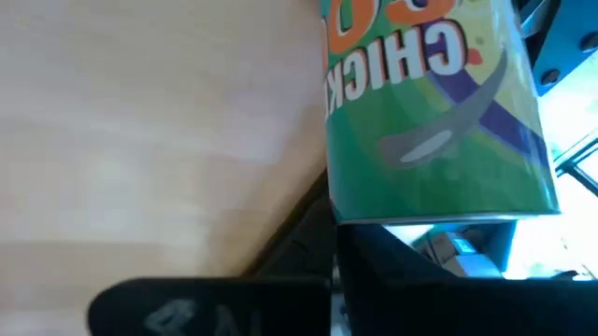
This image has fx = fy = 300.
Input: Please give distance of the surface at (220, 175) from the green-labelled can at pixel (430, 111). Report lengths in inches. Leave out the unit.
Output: 5.4
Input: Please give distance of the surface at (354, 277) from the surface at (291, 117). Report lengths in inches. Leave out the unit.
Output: 4.1
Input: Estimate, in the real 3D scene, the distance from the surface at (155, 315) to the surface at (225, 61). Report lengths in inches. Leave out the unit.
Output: 4.5
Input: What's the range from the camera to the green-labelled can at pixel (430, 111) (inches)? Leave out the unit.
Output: 2.7
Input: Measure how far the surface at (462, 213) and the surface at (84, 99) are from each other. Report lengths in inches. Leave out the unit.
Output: 5.6
